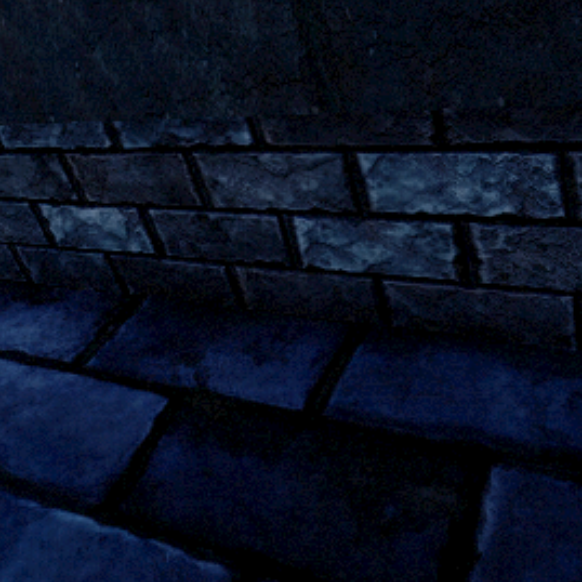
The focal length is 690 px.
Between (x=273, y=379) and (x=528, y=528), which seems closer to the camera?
(x=528, y=528)

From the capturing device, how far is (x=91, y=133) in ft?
4.98

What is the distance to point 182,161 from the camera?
1.45m

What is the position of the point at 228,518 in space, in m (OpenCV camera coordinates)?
(-0.11, 0.38, 1.28)

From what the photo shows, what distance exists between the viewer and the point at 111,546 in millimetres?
1277

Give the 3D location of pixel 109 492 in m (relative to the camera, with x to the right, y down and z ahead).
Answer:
(-0.35, 0.37, 1.41)

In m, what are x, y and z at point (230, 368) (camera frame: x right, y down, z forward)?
(-0.13, 0.15, 1.55)

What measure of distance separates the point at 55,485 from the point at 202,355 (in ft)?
1.27

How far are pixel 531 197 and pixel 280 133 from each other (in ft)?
1.54

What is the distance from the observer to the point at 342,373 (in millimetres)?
1431

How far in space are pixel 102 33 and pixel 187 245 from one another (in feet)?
1.74

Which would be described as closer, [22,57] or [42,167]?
[22,57]

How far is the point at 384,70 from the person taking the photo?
43.1 inches

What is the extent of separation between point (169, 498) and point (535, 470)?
643mm

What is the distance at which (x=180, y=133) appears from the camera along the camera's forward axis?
140 centimetres

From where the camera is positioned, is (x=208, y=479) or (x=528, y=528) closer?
(x=528, y=528)

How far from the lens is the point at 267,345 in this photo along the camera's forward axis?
158cm

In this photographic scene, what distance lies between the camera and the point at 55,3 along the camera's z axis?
130 cm

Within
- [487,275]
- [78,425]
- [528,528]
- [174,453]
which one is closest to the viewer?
[528,528]

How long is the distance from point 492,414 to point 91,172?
3.33 ft

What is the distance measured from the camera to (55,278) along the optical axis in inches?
78.1

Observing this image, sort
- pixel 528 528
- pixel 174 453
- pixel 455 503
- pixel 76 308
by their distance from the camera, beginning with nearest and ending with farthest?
pixel 528 528, pixel 455 503, pixel 174 453, pixel 76 308

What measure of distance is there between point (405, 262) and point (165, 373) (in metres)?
0.60
